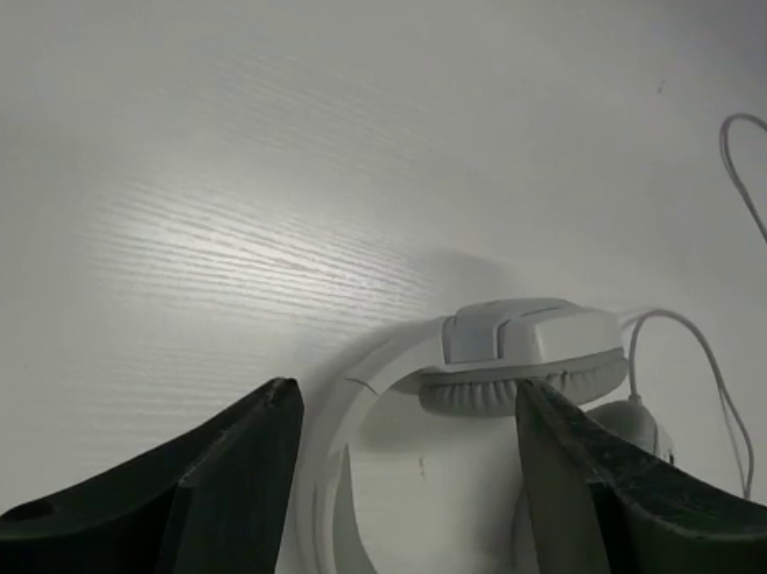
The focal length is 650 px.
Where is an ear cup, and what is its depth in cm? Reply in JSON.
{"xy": [471, 393], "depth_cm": 29.9}
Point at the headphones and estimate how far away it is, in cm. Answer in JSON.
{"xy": [468, 359], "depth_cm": 30.0}
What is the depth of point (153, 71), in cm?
29.4
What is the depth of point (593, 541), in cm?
8.2
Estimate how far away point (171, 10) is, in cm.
30.2
